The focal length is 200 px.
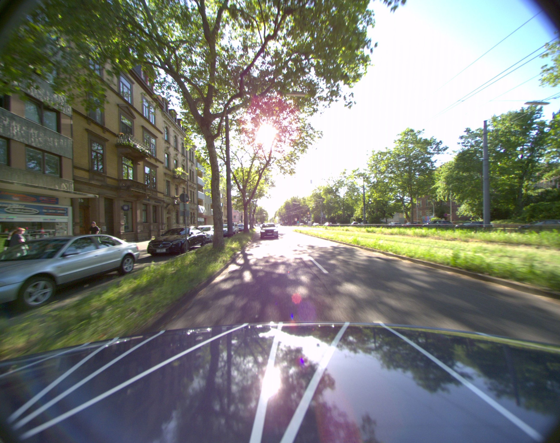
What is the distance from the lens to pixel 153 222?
22.7 meters

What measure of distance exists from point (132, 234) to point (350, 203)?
2081 inches

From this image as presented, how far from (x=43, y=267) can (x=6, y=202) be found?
400 inches

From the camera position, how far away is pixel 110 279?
6555 millimetres

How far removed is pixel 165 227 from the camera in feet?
82.3

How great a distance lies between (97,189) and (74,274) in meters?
14.3

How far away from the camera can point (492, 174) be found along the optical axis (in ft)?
79.1

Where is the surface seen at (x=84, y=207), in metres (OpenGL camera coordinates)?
(-14.58, 1.19, -14.57)

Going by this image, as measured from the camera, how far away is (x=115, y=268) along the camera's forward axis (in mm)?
6106

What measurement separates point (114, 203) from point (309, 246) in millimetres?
16988

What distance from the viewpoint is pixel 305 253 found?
10.2 m

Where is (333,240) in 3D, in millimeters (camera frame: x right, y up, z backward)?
(3991, -1259, -14949)

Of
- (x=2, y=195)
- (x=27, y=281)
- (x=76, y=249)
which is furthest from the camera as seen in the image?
(x=2, y=195)

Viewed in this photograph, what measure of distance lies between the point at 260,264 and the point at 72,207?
45.9 ft

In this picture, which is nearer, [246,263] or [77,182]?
[246,263]

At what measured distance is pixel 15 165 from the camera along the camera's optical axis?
32.9 ft

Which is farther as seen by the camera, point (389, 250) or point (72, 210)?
point (72, 210)

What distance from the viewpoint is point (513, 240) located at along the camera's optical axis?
962 cm

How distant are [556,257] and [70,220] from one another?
2409 centimetres

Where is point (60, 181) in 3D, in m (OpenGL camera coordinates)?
(-13.62, 2.60, -12.14)

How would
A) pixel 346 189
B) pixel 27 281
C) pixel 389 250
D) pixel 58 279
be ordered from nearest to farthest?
pixel 27 281
pixel 58 279
pixel 389 250
pixel 346 189

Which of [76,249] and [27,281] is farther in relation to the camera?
[76,249]

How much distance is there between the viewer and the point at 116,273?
20.2ft
